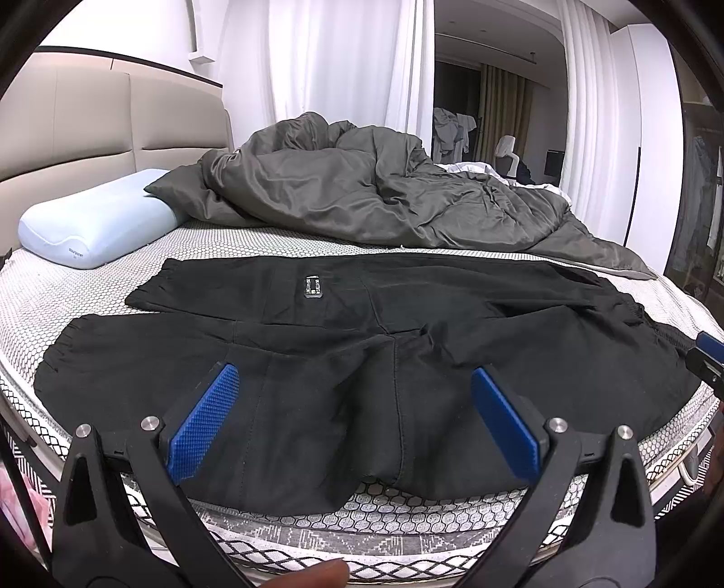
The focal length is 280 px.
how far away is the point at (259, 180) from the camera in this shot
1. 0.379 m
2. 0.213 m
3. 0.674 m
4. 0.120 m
3. 0.674 m
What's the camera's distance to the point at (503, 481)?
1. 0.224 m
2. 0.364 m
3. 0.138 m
3. 0.138 m
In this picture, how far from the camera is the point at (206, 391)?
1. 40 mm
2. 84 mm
2. 84 mm
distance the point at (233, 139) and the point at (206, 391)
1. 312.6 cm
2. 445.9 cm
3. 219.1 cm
3. 219.1 cm
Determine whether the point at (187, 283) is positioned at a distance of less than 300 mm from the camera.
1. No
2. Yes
1. No
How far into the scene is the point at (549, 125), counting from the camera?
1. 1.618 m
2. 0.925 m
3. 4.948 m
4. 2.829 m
4. 2.829 m
